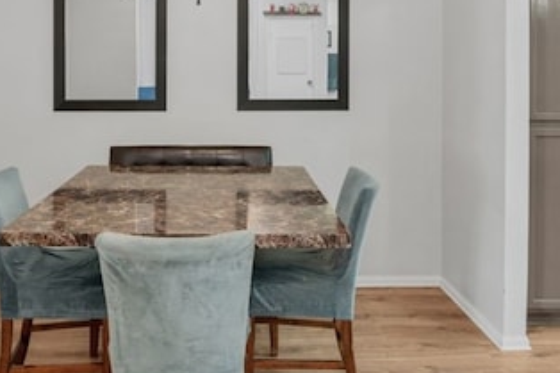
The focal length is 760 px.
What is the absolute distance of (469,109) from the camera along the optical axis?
14.4 ft

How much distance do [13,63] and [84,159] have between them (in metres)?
0.75

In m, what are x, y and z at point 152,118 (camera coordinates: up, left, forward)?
(0.43, 0.81, 4.86)

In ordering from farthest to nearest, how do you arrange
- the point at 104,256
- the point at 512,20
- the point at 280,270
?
the point at 512,20 > the point at 280,270 > the point at 104,256

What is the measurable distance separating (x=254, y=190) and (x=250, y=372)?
0.76m

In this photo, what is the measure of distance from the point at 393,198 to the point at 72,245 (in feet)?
9.62

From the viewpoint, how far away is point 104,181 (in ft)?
11.7

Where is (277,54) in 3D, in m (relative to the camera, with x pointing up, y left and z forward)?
(0.85, 0.02, 4.85)

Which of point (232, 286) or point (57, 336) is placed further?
point (57, 336)

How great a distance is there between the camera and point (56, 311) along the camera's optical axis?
9.64 ft

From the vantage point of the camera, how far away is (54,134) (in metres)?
4.83

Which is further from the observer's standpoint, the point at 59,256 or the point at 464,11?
the point at 464,11

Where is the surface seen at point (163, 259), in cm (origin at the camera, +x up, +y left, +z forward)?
(-20, 33, 216)

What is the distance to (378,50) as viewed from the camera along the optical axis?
4.87 m

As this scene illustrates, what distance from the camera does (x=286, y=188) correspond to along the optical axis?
3346 millimetres

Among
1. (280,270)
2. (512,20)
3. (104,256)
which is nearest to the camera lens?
(104,256)

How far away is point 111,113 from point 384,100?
1.75 metres

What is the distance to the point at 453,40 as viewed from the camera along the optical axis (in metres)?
4.65

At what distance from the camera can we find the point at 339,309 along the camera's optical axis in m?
3.00

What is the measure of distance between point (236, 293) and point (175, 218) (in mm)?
501

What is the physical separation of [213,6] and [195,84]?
1.68 ft

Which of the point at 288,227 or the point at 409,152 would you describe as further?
the point at 409,152

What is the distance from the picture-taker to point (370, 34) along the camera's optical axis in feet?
15.9
